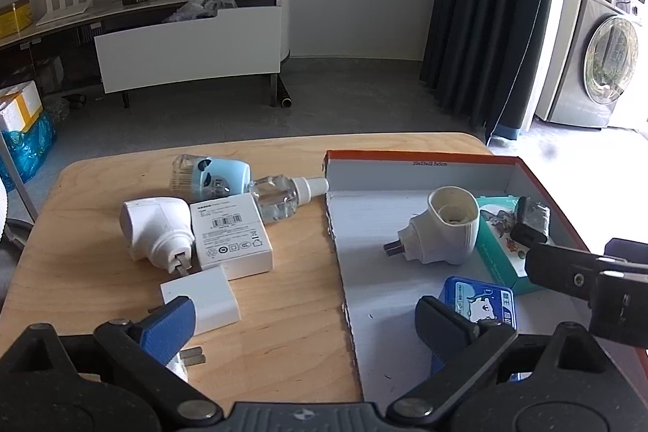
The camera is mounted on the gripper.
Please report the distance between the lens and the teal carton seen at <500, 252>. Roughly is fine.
It's roughly 276 millimetres from the lens.
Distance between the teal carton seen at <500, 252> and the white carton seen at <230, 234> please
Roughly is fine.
Somewhere around 223 millimetres.
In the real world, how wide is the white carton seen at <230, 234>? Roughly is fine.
57 millimetres wide.
